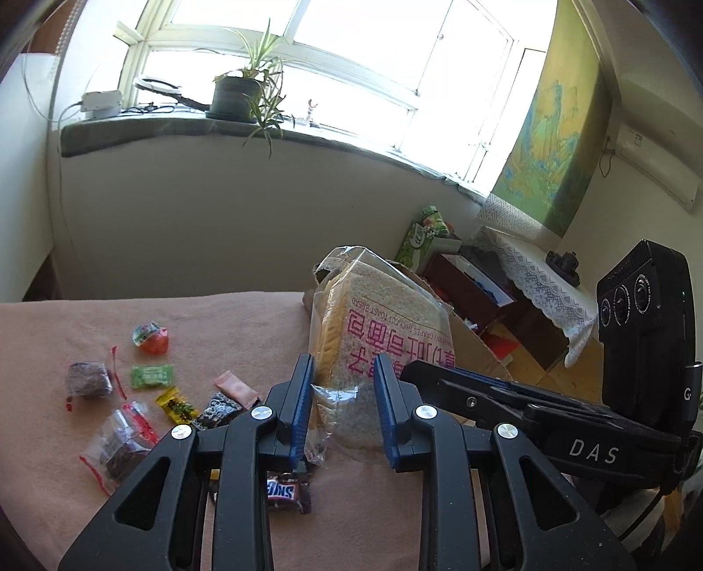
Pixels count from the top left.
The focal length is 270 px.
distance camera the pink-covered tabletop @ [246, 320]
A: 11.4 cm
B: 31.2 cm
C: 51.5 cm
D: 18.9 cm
B
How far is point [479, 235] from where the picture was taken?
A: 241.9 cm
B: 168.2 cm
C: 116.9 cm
C
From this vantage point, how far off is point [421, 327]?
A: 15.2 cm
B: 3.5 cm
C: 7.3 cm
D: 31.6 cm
A
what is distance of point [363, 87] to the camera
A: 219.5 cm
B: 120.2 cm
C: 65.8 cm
B
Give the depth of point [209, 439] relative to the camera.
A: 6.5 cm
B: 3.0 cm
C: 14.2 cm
A
